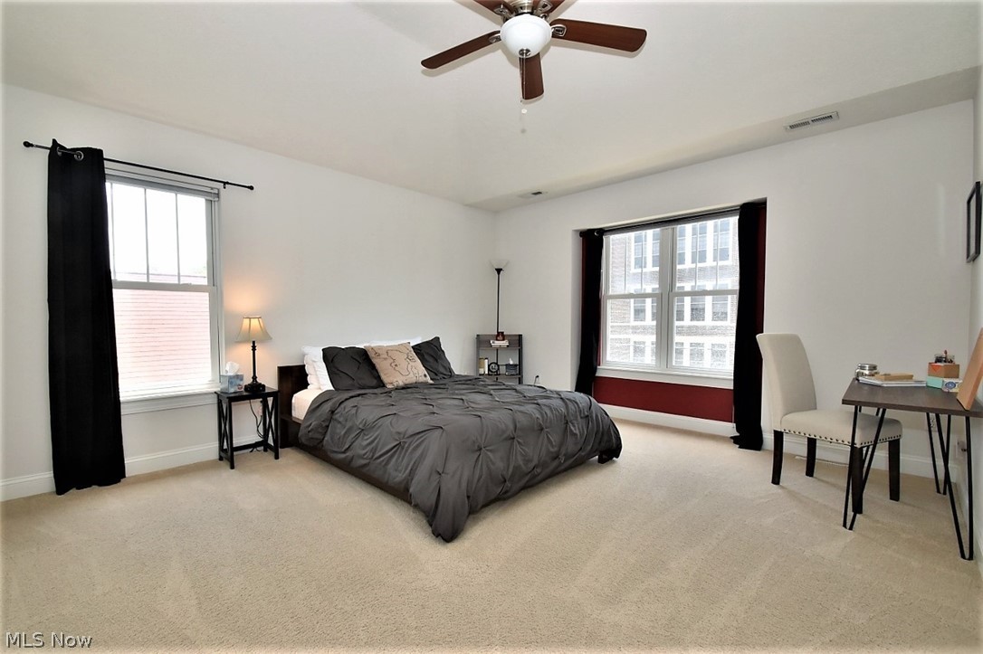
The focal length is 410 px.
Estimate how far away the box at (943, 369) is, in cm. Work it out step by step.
Opposite edges: (927, 370), (959, 370)
True span ≈ 19.4 cm
Span in pixels = 959 - 927 = 32 px
Distance = focal length * true span / span in pixels = 410 * 19.4 / 32 = 248.6 cm
